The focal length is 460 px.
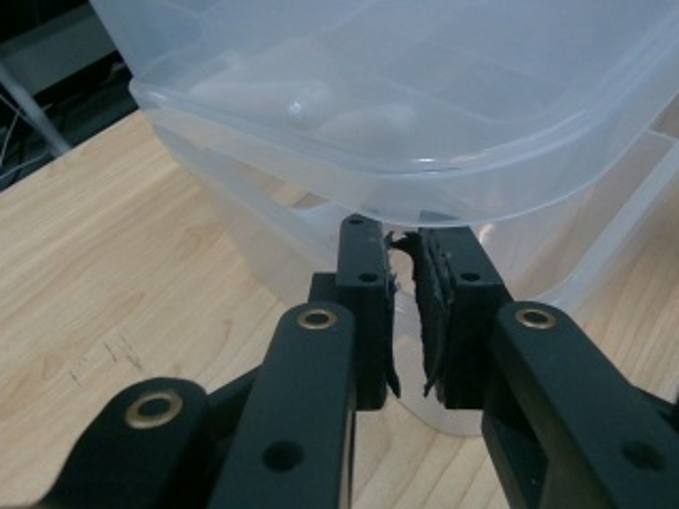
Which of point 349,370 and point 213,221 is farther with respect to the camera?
point 213,221

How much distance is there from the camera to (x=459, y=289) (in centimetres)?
8.1

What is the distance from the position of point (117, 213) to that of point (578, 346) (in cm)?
32.3

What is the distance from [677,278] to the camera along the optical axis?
0.701ft

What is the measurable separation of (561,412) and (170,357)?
0.221 m

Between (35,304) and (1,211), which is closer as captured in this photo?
(35,304)

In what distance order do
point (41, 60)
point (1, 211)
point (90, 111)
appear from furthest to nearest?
point (90, 111)
point (41, 60)
point (1, 211)

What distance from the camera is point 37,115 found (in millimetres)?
1408

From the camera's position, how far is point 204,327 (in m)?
0.249

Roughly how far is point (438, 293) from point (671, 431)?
0.146 ft

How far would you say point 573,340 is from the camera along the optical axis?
0.222 feet

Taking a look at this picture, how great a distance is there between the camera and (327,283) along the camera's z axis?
9.5 centimetres

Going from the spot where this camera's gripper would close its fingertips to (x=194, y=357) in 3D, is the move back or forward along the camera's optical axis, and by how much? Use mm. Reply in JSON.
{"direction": "forward", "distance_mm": 126}

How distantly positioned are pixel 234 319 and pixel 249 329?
1.2 centimetres

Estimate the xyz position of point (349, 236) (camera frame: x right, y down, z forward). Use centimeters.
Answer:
(0.2, -0.4, 10.3)

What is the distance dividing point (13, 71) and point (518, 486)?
1.678 m

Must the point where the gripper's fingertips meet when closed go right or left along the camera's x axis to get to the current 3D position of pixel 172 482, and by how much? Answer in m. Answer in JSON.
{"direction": "left", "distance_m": 0.035}

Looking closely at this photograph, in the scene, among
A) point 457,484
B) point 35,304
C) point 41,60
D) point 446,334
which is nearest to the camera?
point 446,334

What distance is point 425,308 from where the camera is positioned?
97 millimetres

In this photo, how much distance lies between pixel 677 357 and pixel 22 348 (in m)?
0.331

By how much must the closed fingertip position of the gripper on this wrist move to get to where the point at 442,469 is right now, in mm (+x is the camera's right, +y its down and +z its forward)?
(25, 79, 69)

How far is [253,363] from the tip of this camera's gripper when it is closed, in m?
0.139

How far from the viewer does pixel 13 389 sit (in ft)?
0.812

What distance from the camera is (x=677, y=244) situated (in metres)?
0.225

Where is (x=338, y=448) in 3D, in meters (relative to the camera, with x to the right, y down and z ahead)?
(0.000, 0.022, 0.052)

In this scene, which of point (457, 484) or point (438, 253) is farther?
point (457, 484)

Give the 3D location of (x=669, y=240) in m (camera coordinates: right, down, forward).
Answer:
(0.171, -0.007, 0.227)
